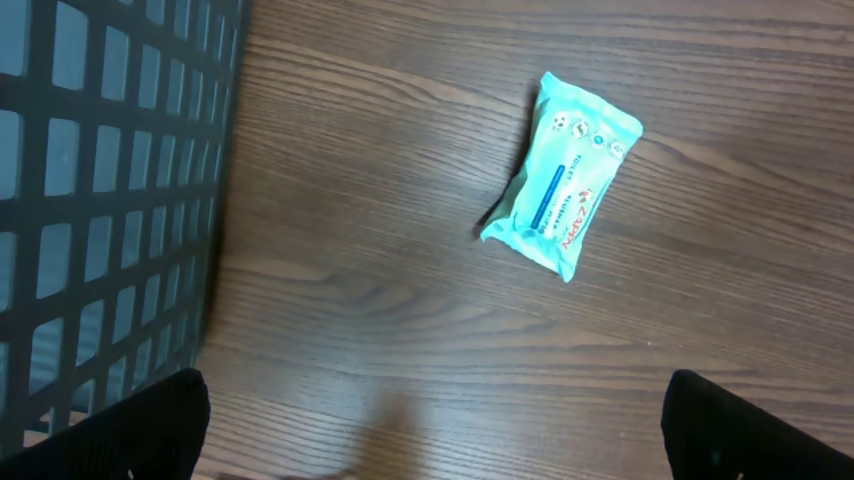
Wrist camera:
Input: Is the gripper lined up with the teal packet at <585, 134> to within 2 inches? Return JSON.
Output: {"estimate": false}
